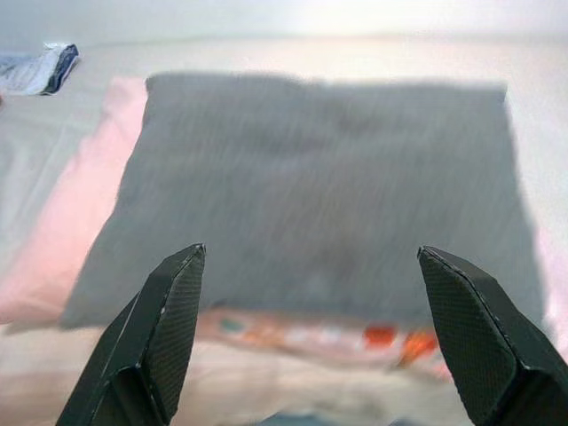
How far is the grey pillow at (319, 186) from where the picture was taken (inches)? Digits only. 10.4
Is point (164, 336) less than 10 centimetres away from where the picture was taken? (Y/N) Y
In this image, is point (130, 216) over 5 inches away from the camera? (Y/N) Y
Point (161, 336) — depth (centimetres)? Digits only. 7.5
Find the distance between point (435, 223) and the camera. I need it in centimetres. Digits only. 25.8
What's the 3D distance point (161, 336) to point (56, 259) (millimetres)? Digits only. 351
